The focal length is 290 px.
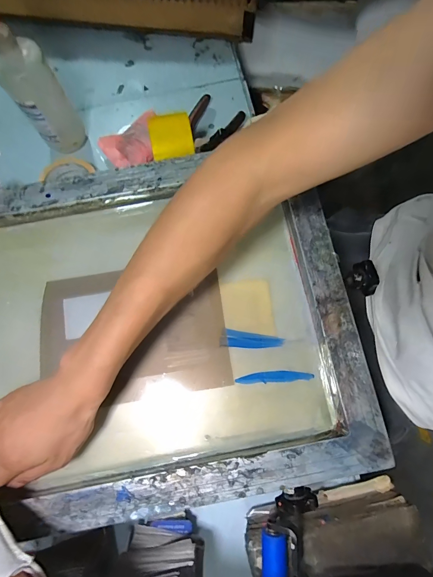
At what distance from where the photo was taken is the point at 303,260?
34.9cm

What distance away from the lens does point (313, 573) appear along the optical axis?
0.998 ft

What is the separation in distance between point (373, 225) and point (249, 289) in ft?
0.900

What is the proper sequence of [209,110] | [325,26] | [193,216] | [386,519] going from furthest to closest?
1. [325,26]
2. [209,110]
3. [386,519]
4. [193,216]

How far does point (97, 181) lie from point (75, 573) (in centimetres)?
45.6

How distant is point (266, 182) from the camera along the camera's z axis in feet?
0.769

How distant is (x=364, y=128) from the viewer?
0.191 meters

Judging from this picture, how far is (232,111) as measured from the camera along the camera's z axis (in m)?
0.574

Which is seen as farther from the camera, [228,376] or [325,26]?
[325,26]

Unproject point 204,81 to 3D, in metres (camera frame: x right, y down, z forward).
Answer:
(-0.022, -0.378, 0.583)

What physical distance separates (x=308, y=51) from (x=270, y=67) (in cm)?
12.2

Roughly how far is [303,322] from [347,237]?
21.3 cm

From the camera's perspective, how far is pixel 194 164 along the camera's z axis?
1.277 ft

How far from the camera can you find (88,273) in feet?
1.235

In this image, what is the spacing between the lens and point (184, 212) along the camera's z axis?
0.805 ft

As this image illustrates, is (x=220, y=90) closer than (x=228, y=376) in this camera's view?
No

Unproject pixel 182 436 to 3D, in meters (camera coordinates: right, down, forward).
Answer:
(-0.038, 0.170, 0.320)

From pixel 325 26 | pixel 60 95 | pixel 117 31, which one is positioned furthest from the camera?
pixel 325 26

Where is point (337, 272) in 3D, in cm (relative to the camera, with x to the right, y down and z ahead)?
(14.0, -1.5, 33.9)

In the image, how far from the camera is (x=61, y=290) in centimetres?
36.7

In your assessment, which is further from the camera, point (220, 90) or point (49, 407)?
point (220, 90)

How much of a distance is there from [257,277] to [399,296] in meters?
0.209

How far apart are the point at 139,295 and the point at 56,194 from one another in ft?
0.710
